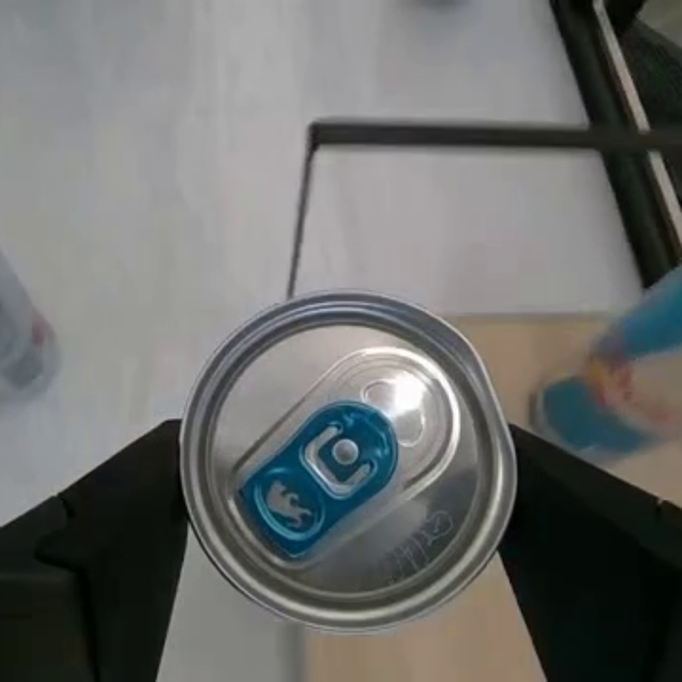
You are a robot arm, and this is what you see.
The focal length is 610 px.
Planning a pinch grasp: is the can seen at (347, 451) narrower than the 2 centimetres finger gap? True or false?

False

Give me the range from the camera to the can seen at (347, 451). Roughly is fine. Say it as you would aloud.

Nine centimetres

